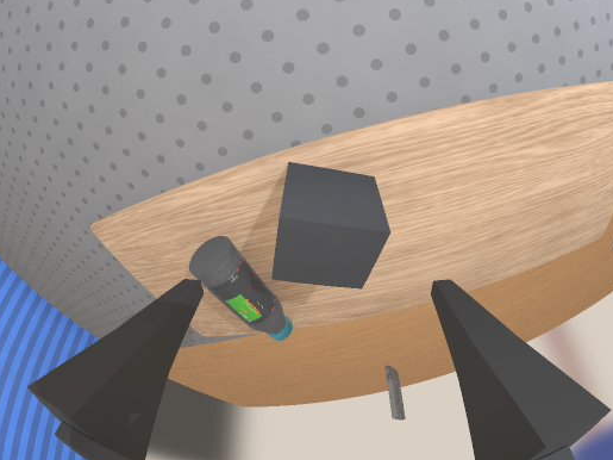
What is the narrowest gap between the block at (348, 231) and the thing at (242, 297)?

Around 40mm

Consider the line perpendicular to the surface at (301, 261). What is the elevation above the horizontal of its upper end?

Around 90°

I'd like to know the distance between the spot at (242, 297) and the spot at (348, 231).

Around 126mm

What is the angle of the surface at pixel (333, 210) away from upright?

Around 0°

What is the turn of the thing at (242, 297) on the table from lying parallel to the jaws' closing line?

Around 73°

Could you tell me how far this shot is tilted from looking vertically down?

Around 43°

